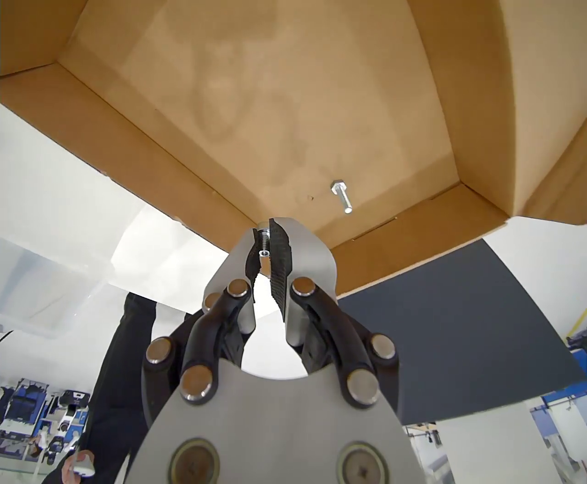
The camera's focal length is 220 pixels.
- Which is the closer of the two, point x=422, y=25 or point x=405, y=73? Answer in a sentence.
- I'd say point x=422, y=25.
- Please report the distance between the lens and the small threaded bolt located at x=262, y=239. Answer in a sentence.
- The camera is 5.1 in from the small threaded bolt located at x=262, y=239.
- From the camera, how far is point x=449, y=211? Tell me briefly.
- Looks like 8.5 in.
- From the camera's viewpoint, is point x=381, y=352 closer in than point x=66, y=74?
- yes
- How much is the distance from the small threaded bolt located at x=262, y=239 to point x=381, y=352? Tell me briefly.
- Around 3.2 in.
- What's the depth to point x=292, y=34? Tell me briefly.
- 5.4 in, roughly.
